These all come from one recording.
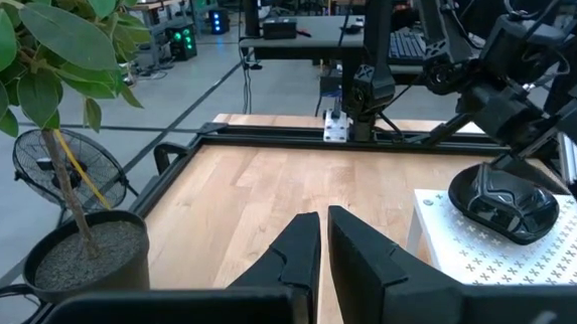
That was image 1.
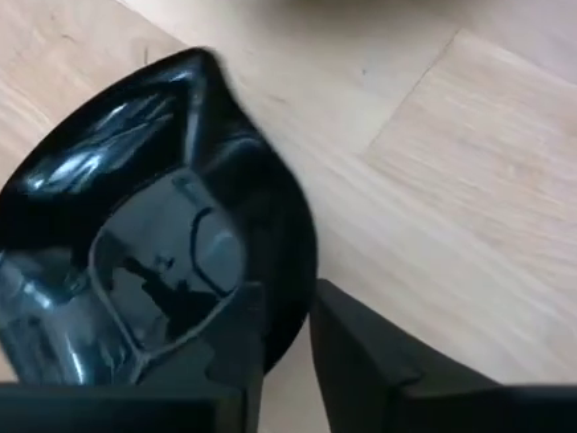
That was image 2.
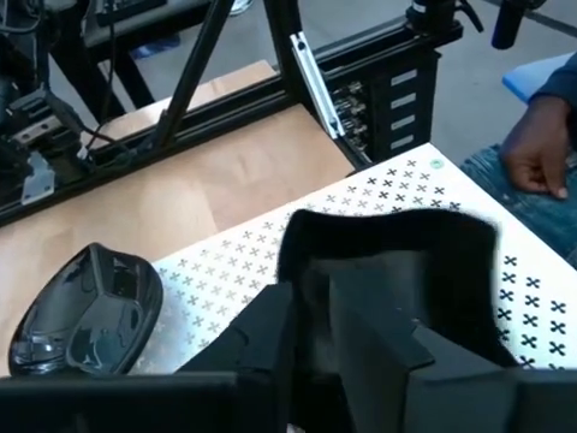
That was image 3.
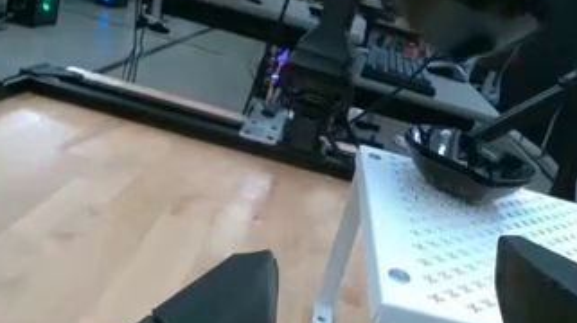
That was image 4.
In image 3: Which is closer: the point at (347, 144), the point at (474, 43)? point at (347, 144)
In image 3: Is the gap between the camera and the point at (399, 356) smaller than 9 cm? Yes
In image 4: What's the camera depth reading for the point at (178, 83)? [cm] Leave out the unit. 318.6
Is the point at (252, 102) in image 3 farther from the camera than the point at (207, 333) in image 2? Yes
